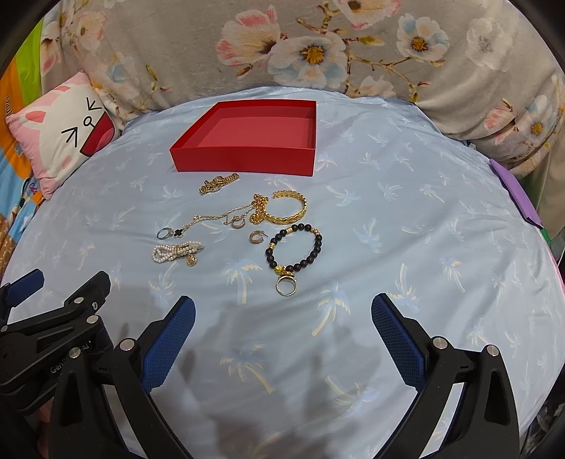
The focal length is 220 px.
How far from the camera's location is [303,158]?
1.010ft

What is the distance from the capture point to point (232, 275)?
22.5cm

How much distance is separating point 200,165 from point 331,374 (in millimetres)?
350

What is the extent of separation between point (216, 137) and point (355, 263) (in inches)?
15.10

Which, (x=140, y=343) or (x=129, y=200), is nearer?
(x=140, y=343)

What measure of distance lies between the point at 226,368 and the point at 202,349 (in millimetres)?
29

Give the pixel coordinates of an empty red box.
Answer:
(247,141)

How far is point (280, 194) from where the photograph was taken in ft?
0.99

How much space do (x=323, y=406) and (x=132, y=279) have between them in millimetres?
247

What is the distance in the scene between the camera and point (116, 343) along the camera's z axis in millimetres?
165

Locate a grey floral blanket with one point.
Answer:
[318, 49]

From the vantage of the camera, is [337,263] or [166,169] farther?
[166,169]

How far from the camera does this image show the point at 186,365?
0.16 metres

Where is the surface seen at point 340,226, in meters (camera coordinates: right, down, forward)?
(0.071, -0.013, 0.267)

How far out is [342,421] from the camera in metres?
0.13

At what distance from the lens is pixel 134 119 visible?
55.1cm

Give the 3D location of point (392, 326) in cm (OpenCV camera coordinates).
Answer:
(5.1, 4.2, 8.7)

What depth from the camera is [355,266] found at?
0.756 feet

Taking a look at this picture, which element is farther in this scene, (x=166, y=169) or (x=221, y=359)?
(x=166, y=169)
